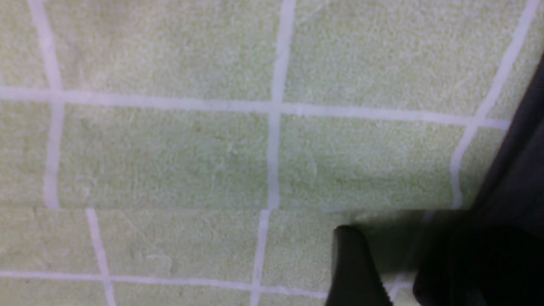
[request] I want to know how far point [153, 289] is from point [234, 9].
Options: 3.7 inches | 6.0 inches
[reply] 3.7 inches
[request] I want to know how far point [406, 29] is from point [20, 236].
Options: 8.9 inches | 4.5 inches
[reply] 4.5 inches
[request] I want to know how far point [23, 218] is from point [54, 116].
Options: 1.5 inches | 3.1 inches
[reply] 1.5 inches
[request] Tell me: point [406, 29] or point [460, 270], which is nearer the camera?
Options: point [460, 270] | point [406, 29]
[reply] point [406, 29]
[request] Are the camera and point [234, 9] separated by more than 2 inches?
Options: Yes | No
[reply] Yes
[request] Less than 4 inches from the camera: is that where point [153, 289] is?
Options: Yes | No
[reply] No
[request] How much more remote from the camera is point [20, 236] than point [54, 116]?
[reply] 0.9 inches.
